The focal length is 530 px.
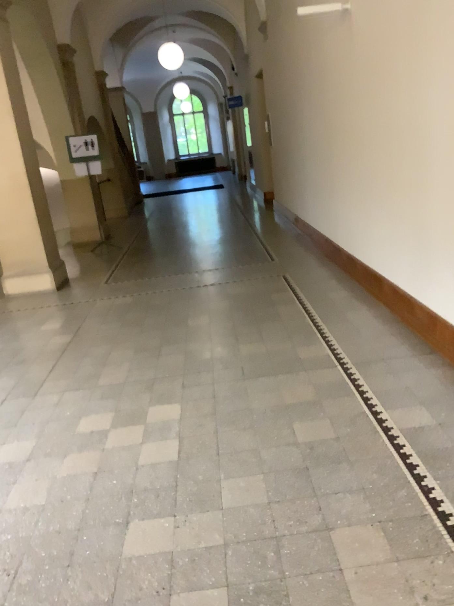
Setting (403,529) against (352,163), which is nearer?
(403,529)

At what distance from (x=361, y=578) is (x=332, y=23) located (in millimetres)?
4659

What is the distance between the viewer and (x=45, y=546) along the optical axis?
2.12 m

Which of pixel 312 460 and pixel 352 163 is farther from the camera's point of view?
pixel 352 163

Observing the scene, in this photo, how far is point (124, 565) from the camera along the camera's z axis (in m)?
1.98

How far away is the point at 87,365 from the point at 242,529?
2175 millimetres

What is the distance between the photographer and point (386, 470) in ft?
7.59

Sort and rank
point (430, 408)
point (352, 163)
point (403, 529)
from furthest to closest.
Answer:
point (352, 163), point (430, 408), point (403, 529)

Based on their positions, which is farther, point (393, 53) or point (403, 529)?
point (393, 53)

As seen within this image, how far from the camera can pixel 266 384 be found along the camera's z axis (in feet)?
10.6

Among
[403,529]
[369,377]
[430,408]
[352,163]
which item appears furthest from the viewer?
[352,163]

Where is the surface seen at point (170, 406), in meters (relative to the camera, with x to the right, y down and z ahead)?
(-0.33, 0.61, 3.13)

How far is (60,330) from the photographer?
4.77m

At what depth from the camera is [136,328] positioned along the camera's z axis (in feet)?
14.9

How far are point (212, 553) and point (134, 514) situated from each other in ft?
1.43

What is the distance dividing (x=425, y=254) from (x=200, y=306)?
216 cm

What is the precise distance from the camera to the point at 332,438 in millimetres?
2597

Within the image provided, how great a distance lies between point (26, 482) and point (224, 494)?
998 mm

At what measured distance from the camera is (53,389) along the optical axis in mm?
3566

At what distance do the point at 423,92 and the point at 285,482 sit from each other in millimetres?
2393

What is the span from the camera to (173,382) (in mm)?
3451

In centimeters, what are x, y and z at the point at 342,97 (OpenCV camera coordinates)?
(106, -190, 483)

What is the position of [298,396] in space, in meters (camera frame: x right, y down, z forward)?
(0.41, 0.54, 3.05)
